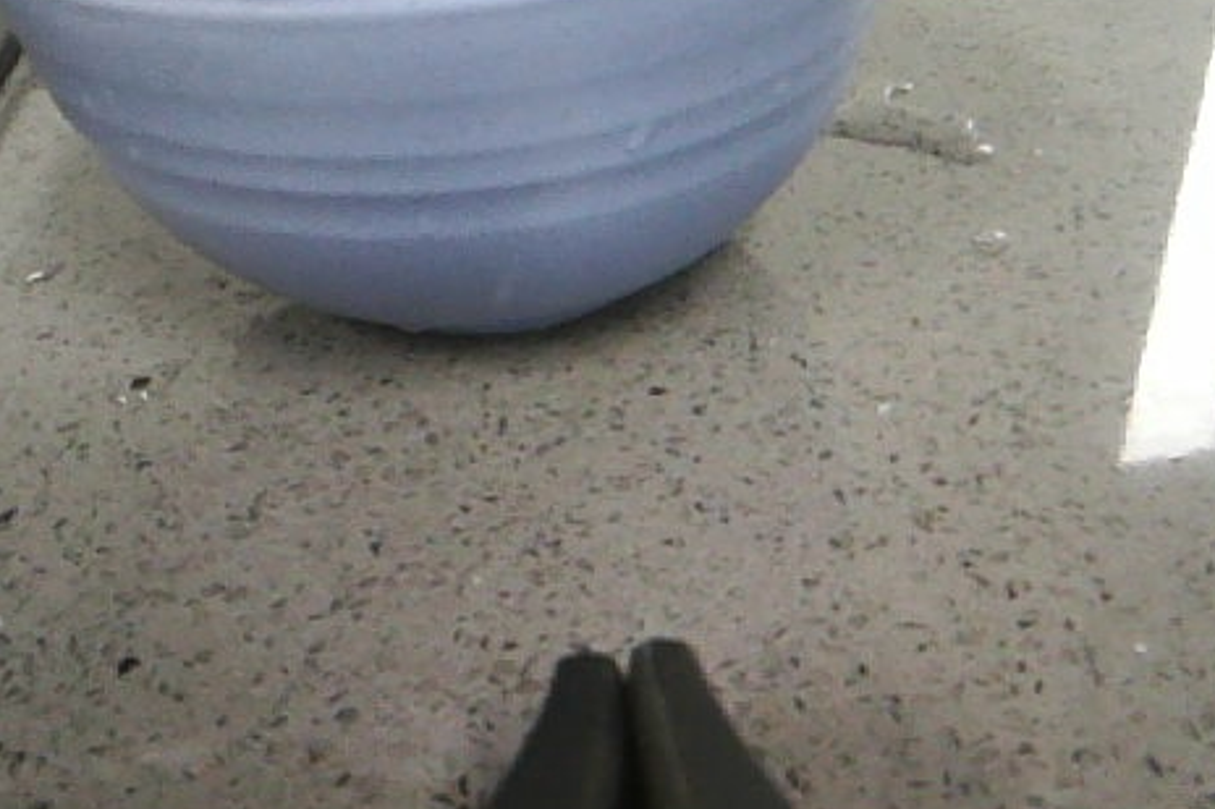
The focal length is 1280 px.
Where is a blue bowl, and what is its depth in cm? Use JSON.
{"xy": [441, 30], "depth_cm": 15.2}
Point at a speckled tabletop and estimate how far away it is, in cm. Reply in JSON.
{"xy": [1043, 577], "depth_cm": 17.4}
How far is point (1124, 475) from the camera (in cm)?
18.9
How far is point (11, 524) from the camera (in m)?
0.19
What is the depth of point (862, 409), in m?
0.20
